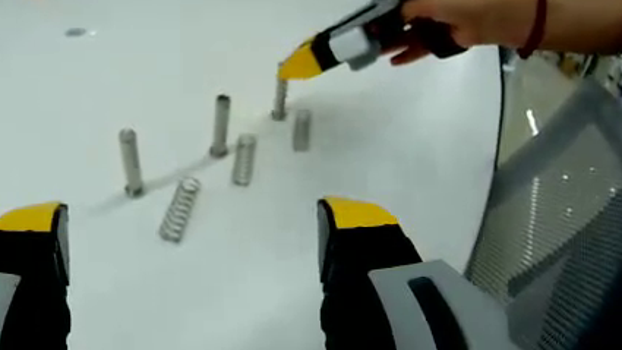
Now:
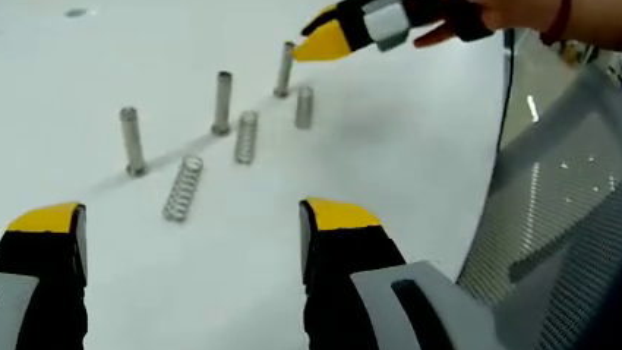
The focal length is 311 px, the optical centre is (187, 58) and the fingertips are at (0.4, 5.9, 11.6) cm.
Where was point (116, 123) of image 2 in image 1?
[114, 145]
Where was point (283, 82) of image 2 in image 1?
[280, 105]
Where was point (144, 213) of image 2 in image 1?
[140, 232]
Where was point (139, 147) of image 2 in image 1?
[138, 168]
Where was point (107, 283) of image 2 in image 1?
[104, 298]
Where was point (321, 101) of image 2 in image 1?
[318, 123]
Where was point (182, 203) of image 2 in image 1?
[178, 223]
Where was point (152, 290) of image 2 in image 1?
[149, 306]
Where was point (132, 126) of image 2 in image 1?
[131, 148]
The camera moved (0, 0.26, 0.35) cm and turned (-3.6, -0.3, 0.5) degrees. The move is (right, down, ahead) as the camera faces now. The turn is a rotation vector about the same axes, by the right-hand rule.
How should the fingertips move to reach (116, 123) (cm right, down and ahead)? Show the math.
In image 1: (114, 145)
Lens distortion: small
Corrected for the turn = (114, 145) rotated by (3.6, 0.3, -0.5) degrees = (117, 125)
Shift in y = 125 - 123 = 2 px, too small to triangulate
Depth: about 27.3 cm
Right of the camera: about -6.5 cm
Down from the camera: about 5.9 cm
Offset = (right, down, depth) - fingertips = (-6.5, 5.9, 27.3) - (0.4, 5.9, 11.6) = (-6.9, 0.0, 15.7) cm
Between the fingers? no
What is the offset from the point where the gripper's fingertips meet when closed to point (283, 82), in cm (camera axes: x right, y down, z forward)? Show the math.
In image 1: (280, 105)
Lens distortion: small
Corrected for the turn = (280, 105) rotated by (3.6, 0.3, -0.5) degrees = (281, 84)
Shift in x = 281 - 283 = -2 px, too small to triangulate
Depth: about 30.3 cm
Right of the camera: about 9.7 cm
Down from the camera: about 2.4 cm
Offset = (right, down, depth) - fingertips = (9.7, 2.4, 30.3) - (0.4, 5.9, 11.6) = (9.3, -3.5, 18.7) cm
Between the fingers? no
